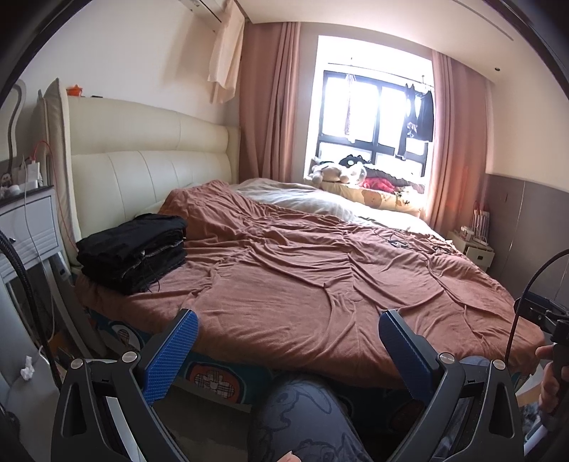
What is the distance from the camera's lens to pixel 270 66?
145.4cm

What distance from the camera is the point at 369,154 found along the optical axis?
2.35 meters

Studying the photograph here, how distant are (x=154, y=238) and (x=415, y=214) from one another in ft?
6.70

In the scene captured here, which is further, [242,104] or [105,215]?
[242,104]

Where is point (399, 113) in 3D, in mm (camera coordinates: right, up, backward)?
(1405, 1608, -2030)

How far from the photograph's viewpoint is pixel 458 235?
5.016 ft

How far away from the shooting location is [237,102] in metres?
1.66

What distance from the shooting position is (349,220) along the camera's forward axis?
4.411 feet

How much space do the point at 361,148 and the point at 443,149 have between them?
1.11m

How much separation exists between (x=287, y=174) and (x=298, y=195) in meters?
0.42

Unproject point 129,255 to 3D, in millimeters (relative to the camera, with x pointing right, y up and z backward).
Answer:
(-341, -23, -396)

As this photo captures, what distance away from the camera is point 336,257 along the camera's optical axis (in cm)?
83.4

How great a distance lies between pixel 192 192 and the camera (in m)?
0.92

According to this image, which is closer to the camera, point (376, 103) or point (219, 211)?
point (219, 211)

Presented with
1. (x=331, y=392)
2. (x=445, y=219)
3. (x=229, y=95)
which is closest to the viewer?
(x=331, y=392)

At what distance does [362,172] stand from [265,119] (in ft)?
3.31

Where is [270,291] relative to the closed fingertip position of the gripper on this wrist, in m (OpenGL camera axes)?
(-0.037, -0.089, -0.443)

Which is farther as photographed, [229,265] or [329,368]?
[229,265]

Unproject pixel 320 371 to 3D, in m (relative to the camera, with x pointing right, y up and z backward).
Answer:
(0.069, -0.239, -0.362)

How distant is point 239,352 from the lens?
1.261 feet

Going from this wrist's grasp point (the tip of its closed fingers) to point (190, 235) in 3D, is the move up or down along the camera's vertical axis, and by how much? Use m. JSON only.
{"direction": "up", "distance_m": 0.074}

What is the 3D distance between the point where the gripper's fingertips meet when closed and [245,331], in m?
0.32

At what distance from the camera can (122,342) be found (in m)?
0.46

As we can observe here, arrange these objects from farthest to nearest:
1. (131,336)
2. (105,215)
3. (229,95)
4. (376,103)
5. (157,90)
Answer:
1. (376,103)
2. (229,95)
3. (157,90)
4. (105,215)
5. (131,336)

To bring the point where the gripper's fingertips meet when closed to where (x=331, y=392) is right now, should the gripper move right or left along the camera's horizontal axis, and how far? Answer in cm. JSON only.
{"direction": "right", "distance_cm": 8.7}

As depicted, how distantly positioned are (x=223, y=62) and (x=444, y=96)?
1.88m

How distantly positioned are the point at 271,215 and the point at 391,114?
2146mm
